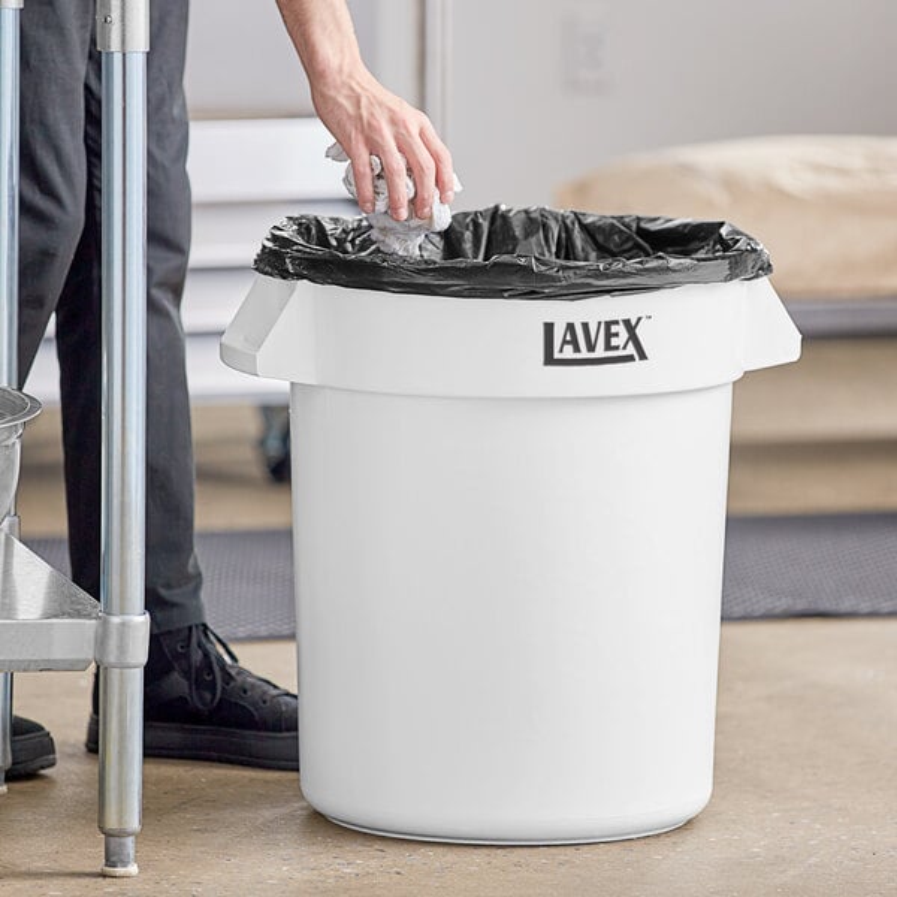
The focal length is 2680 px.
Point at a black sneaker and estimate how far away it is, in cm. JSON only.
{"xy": [211, 706], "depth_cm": 298.1}
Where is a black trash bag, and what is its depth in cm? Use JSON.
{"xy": [516, 256], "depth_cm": 264.6}
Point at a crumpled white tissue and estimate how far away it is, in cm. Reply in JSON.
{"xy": [381, 217], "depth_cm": 274.7}
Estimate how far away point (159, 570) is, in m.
2.98
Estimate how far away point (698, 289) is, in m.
2.64
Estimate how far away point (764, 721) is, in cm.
315.5
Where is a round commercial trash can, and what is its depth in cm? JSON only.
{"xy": [510, 549], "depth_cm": 264.2}
